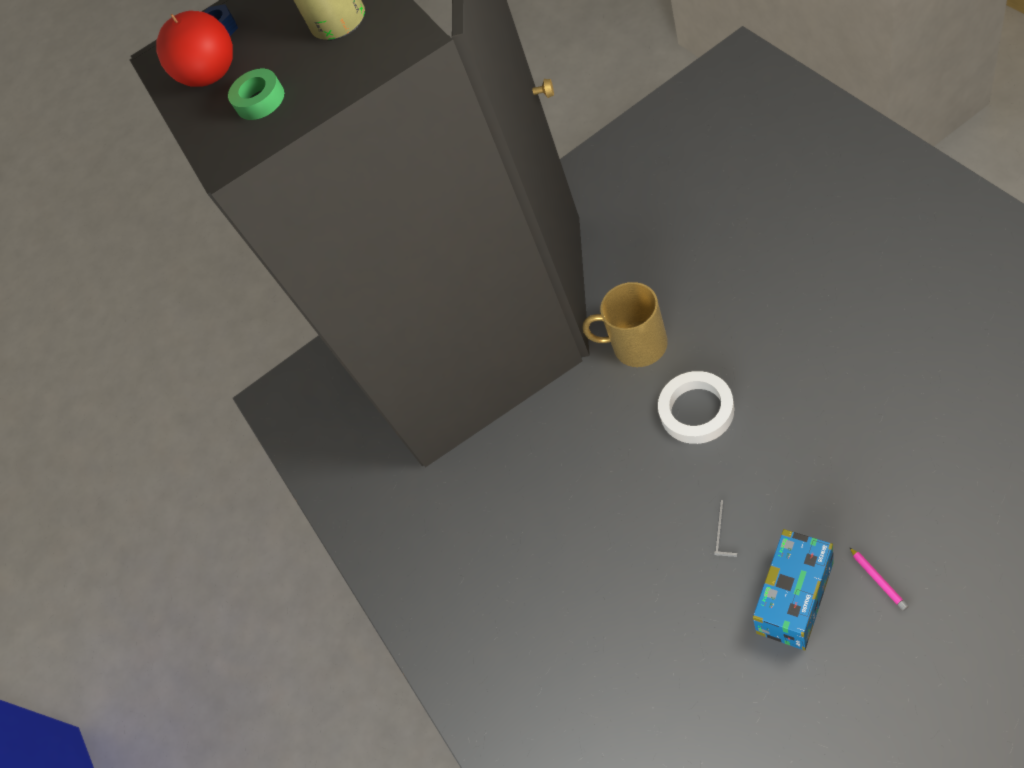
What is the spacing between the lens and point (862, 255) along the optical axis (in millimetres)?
1558

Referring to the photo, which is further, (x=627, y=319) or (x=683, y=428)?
(x=627, y=319)

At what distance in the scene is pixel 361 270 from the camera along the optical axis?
1.22m

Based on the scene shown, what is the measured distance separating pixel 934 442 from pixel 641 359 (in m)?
0.43

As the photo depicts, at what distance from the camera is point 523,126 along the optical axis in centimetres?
133.4

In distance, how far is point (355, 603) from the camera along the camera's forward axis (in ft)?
7.72

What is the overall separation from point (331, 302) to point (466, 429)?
403 millimetres

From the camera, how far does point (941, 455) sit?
4.478ft

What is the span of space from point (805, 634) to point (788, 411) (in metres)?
0.35

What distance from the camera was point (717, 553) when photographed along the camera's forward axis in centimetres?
137.5

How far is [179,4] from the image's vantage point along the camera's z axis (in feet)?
12.60

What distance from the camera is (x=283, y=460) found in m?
1.66

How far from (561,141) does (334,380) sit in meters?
1.47

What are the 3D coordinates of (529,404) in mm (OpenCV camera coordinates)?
(28, 32, 1585)

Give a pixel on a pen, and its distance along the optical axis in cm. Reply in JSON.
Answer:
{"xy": [879, 580], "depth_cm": 129.4}

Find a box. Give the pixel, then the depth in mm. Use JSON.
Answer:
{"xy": [793, 589], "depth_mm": 1256}

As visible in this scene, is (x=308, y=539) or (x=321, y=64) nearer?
(x=321, y=64)

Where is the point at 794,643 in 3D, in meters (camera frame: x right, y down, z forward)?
(0.359, 0.330, 1.276)

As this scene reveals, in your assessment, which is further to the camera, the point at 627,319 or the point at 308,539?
the point at 308,539
